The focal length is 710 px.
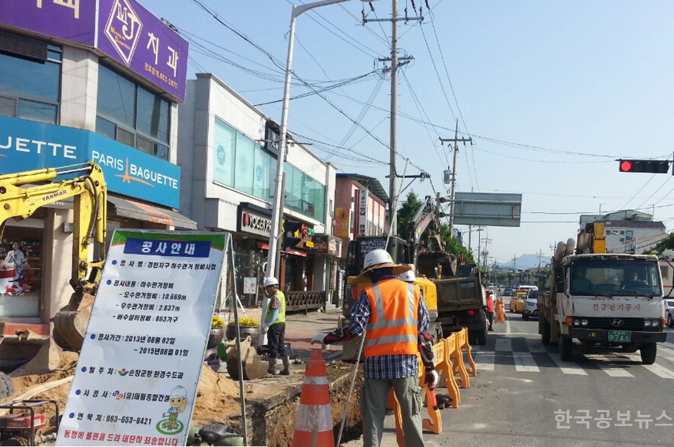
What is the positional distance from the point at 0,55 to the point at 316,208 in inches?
962

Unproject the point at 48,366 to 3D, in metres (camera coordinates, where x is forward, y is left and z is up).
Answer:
(9.91, 4.00, -1.99)

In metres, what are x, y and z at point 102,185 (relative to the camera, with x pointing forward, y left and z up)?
(11.08, 3.65, 0.59)

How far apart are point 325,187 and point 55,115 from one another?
25.3m

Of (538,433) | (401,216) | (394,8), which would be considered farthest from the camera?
(401,216)

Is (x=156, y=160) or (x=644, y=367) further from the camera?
(x=156, y=160)

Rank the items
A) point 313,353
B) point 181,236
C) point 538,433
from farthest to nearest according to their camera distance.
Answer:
point 538,433 > point 313,353 > point 181,236

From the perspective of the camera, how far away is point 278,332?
1297cm

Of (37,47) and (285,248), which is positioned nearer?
(37,47)

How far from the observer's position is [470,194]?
3712cm

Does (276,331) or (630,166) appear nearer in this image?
(276,331)

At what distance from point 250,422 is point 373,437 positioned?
1.40 m

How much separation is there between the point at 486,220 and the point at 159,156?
2125 cm

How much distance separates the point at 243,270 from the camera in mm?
28047

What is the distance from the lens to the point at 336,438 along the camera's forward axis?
8.36 metres

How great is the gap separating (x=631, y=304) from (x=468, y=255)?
59.4 m

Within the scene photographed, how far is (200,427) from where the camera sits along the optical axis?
22.4 ft

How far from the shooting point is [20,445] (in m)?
6.45

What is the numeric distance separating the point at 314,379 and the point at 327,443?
554mm

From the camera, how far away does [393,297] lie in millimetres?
6156

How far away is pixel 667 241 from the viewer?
63500 mm

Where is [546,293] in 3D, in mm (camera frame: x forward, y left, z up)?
(21953, -6451, -2144)

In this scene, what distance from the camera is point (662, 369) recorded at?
15422 mm
